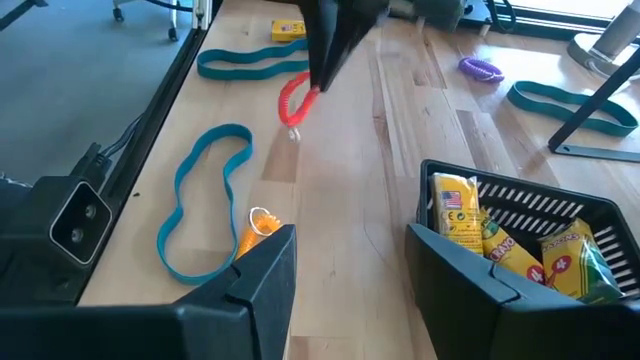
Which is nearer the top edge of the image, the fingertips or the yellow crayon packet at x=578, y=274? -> The fingertips are closer to the top edge than the yellow crayon packet at x=578, y=274.
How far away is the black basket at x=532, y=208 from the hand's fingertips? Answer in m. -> Approximately 0.218 m.
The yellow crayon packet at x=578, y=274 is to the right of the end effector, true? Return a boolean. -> true
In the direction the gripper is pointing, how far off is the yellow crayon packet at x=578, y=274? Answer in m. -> 0.072 m ahead.
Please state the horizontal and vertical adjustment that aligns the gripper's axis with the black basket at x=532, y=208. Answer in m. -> You'd move 0.157 m right and 0.058 m down.
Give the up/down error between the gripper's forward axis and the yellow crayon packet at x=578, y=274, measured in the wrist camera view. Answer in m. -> You need 0.071 m down.
